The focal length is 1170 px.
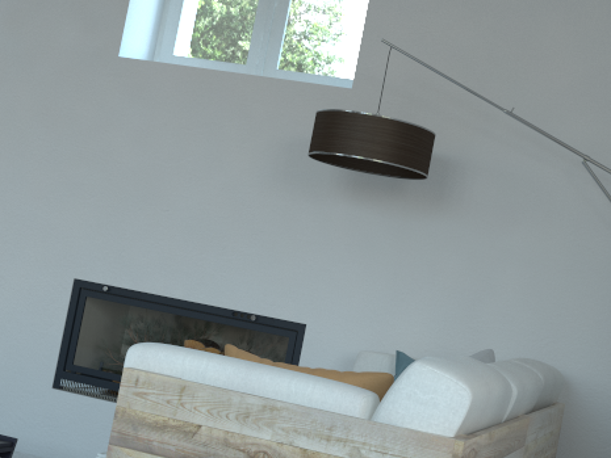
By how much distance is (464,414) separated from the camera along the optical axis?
8.09 ft

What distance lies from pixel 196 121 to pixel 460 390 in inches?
116

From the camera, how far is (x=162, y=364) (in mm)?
2691

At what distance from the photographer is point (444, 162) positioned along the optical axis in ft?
15.8

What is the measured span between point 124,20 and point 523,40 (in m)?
1.82

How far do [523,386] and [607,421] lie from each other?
1.37m

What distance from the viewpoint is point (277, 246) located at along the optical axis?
16.4 feet

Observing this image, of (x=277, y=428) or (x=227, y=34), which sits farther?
(x=227, y=34)

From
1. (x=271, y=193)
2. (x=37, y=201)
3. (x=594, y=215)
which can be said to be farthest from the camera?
(x=37, y=201)

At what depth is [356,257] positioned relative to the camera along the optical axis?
4.88m

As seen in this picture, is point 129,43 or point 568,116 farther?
point 129,43

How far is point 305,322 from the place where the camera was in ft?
16.2

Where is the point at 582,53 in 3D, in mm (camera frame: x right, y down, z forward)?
(1125, -714, 4681)

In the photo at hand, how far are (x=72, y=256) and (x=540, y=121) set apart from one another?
7.09 feet

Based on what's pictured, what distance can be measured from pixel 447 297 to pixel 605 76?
1.10m

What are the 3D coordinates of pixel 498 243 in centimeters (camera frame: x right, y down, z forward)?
(79, 6, 470)

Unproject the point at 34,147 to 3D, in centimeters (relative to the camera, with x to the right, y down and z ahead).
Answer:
(-124, -37, 542)

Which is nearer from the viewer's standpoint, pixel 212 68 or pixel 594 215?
pixel 594 215

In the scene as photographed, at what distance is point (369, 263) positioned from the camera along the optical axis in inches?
192

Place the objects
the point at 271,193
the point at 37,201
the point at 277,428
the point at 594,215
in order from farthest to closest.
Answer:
the point at 37,201, the point at 271,193, the point at 594,215, the point at 277,428

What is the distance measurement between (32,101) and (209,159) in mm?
933

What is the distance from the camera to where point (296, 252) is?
16.3ft

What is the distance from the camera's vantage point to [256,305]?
5.00 m
